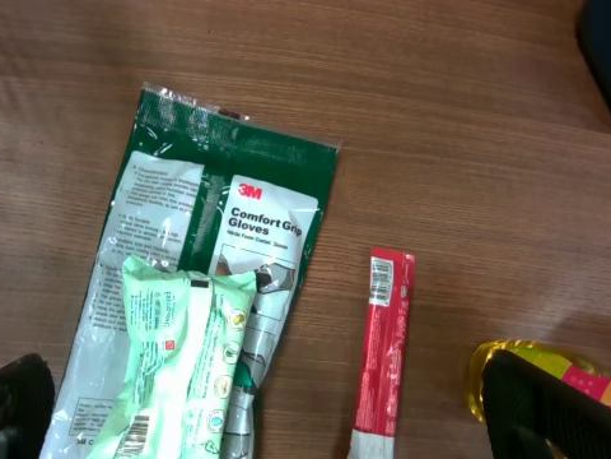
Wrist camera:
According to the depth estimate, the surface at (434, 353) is 301 mm from the camera.
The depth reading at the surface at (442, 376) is 301 mm.
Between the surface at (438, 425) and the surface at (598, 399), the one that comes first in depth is the surface at (598, 399).
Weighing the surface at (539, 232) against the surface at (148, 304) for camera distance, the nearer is the surface at (148, 304).
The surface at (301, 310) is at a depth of 285 mm.
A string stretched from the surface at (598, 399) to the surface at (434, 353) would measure 94 mm.
